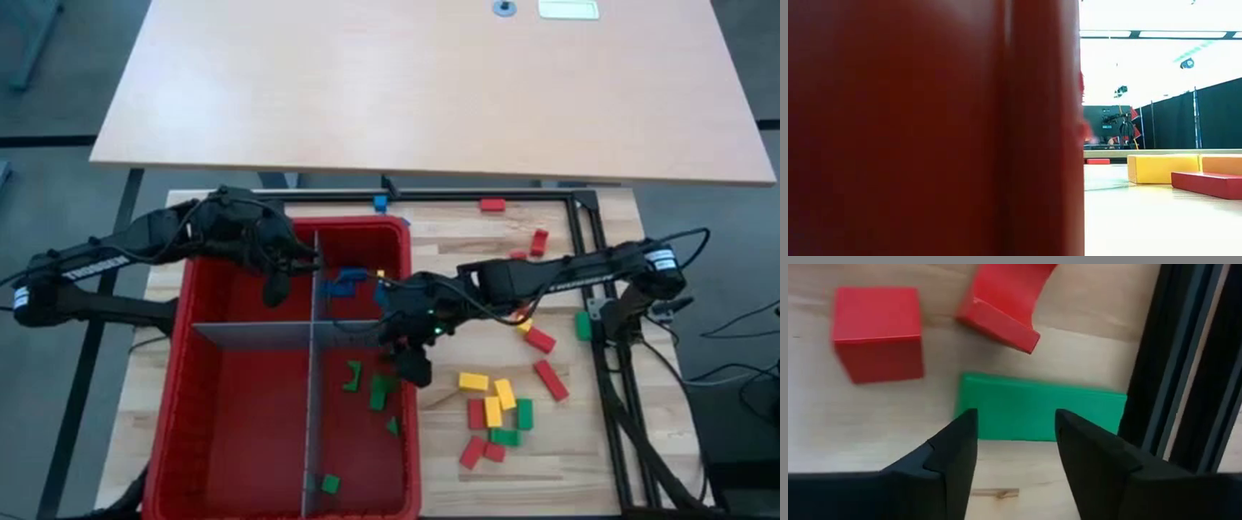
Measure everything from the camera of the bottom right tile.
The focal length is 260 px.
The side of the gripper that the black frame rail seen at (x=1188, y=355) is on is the right.
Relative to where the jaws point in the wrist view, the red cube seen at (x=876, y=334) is 38 mm up.
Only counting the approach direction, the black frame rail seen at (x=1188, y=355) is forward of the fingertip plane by 58 mm.
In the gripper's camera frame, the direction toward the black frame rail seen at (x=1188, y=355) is up.
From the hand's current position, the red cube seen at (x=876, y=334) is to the left.
